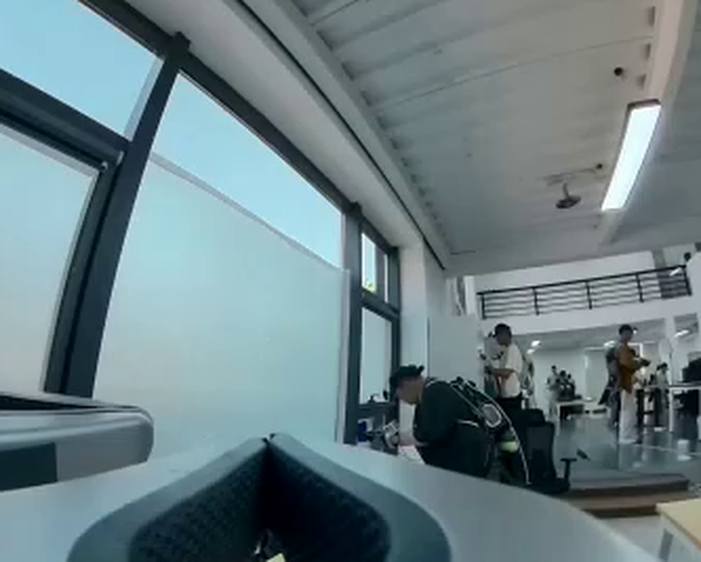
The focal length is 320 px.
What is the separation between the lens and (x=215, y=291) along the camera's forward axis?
3.989 ft

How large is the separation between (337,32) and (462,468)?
8.270 ft

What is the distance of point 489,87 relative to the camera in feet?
5.713

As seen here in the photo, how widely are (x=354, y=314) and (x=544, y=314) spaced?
5.071 metres

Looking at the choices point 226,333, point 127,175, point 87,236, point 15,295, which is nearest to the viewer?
point 15,295

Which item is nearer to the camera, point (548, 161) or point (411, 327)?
point (548, 161)

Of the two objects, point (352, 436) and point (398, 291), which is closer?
point (352, 436)

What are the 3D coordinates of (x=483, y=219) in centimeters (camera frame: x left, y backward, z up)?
(-138.7, -329.7, 62.3)

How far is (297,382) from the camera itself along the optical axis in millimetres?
1648

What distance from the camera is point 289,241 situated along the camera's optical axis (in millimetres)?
1739

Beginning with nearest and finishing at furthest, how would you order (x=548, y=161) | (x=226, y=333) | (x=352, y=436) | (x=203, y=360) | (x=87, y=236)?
(x=87, y=236) < (x=203, y=360) < (x=226, y=333) < (x=352, y=436) < (x=548, y=161)

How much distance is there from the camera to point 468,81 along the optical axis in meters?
1.709

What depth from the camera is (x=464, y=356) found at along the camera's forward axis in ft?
8.963

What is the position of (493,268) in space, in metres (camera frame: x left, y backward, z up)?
(-1.780, -3.951, 0.155)

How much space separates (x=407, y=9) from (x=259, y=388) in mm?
1944

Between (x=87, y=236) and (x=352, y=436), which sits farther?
(x=352, y=436)

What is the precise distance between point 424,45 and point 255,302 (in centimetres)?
159.3

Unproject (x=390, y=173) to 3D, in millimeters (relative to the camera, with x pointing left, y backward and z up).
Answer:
(-311, -2331, 787)

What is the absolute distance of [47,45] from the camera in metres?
0.608

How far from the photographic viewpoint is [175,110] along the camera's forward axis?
45.01 inches

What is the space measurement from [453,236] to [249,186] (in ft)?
9.022

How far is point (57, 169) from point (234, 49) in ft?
3.149

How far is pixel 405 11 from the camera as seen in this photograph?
130.7cm
